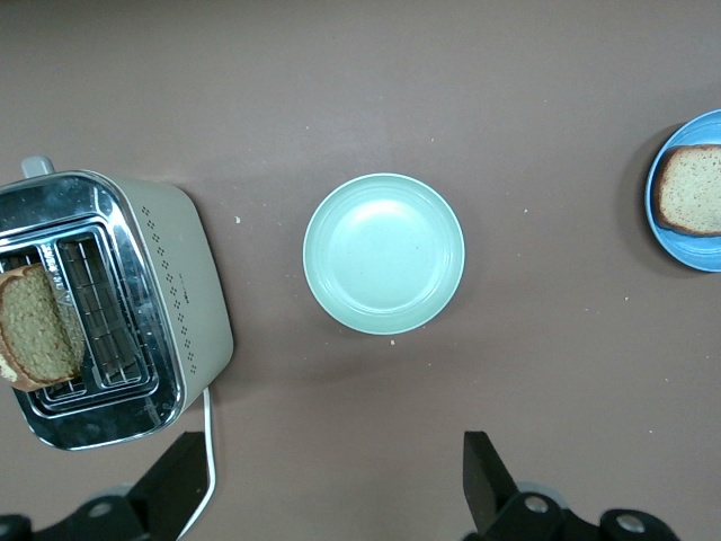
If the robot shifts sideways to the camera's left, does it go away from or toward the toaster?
Toward.

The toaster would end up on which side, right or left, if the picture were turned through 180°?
Right.

